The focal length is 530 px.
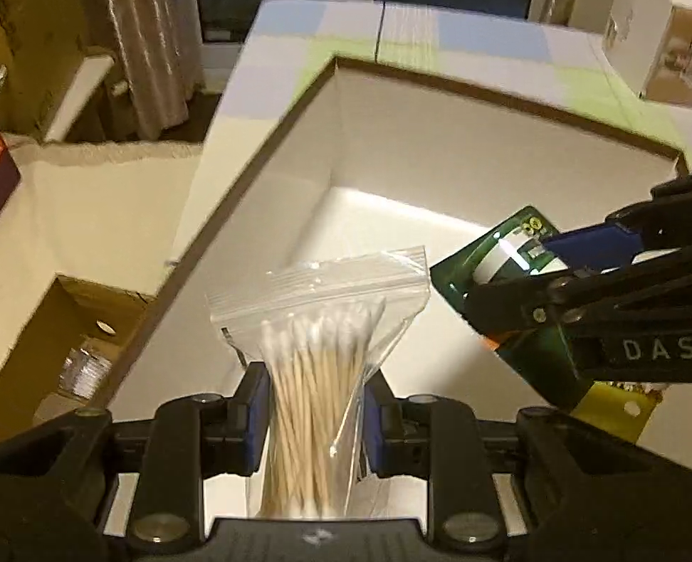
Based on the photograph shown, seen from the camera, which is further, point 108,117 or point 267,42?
point 108,117

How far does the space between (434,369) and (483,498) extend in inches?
9.92

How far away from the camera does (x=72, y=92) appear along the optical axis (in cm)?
105.5

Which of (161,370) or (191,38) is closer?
(161,370)

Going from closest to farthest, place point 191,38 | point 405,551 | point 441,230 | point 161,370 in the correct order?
1. point 405,551
2. point 161,370
3. point 441,230
4. point 191,38

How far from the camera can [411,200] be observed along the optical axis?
1.296 ft

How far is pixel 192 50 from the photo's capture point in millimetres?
1689

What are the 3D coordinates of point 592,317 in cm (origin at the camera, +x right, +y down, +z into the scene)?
(6.4, 1.0, 12.7)

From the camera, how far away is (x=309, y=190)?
351 millimetres

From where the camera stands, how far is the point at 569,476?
0.070m

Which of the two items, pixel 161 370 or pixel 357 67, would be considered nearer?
pixel 161 370

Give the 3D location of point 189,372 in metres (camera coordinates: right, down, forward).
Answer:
(-0.075, 0.045, 0.244)

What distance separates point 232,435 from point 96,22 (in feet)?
5.258

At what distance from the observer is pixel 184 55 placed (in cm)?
162.9

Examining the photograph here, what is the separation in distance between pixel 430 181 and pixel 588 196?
0.115 meters

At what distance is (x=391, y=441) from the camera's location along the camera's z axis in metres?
0.097

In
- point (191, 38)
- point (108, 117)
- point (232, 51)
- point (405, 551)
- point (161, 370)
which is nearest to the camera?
point (405, 551)

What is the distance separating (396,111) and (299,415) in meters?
0.253

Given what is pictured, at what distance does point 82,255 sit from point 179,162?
234 millimetres

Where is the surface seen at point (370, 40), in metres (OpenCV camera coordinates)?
(0.031, -0.276, 0.566)

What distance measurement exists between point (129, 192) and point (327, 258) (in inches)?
21.73

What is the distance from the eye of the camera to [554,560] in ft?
0.177

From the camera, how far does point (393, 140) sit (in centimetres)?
35.9
